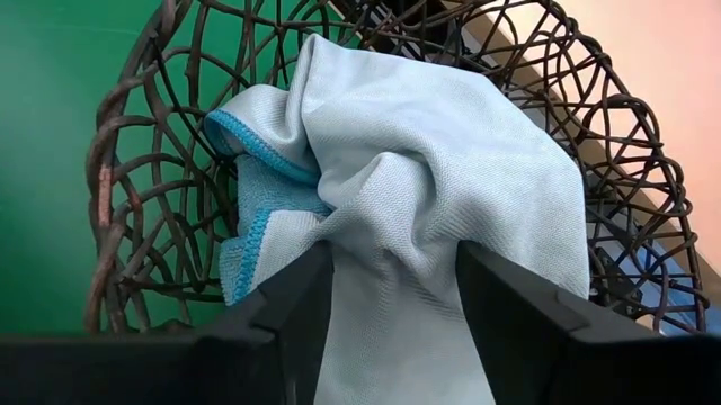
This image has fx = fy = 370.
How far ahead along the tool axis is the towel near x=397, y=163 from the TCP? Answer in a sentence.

The remaining forward travel before the fingers are even with the towel near x=397, y=163 is 11 mm.

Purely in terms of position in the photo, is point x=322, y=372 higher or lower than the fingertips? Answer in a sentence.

In the photo, point x=322, y=372 appears lower than the fingertips.

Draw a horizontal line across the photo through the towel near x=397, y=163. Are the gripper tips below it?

Yes.

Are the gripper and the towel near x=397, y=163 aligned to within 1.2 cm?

no

